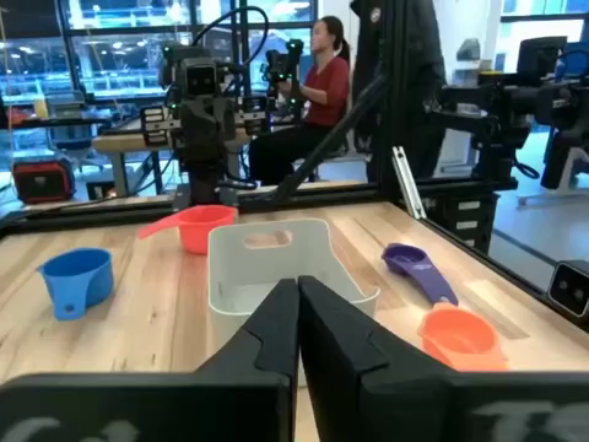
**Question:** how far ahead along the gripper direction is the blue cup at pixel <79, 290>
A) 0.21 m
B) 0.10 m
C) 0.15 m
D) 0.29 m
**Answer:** D)

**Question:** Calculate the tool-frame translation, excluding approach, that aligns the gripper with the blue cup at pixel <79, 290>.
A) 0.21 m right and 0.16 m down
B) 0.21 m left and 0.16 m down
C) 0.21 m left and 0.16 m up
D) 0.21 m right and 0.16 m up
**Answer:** B)

